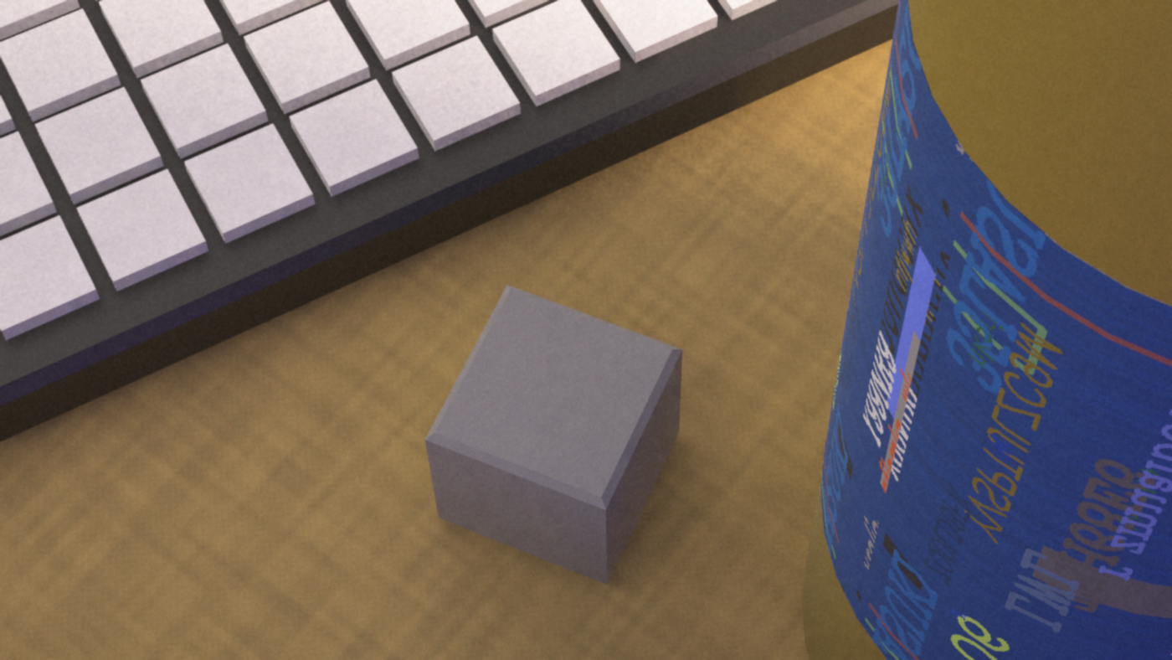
Prompt: Distance of the cube @ (556, 433) from camera < 20 cm?
Response: no

Prompt: Could you estimate how far the surface at (1081, 580) is from the camera? Use cm.
Response: approximately 24.4 cm

Prompt: How far away from the viewer does the surface at (353, 316) sit? Use cm.
Response: approximately 37.0 cm

Prompt: Checking: how far is the surface at (842, 57) from the cube @ (556, 433)? Use cm.
Response: approximately 10.4 cm

